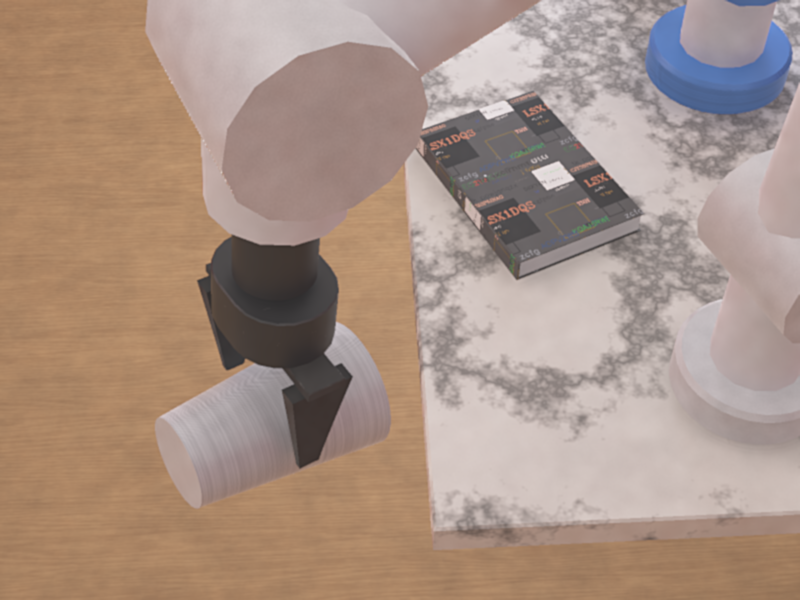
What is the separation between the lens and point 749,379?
85.7cm

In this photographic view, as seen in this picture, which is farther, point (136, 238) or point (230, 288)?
point (136, 238)

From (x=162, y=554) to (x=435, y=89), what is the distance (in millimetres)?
793

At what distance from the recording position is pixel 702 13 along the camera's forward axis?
107.1 cm

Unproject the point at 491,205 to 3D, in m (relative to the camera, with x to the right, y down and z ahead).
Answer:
(0.075, -0.078, 1.004)

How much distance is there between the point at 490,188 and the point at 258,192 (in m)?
0.55

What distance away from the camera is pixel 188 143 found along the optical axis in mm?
2130

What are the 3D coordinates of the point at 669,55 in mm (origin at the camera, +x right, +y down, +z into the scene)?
(245, -222, 1109)

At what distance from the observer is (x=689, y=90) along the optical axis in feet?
3.60

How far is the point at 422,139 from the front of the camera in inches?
41.67

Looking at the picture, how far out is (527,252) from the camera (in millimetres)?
970

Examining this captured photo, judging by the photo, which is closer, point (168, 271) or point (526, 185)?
point (526, 185)

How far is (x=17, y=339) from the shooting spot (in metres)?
1.85

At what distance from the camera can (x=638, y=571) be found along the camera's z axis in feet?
5.22

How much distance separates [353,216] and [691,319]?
1.16 meters

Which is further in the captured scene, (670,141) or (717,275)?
(670,141)

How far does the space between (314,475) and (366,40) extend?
1.28 m
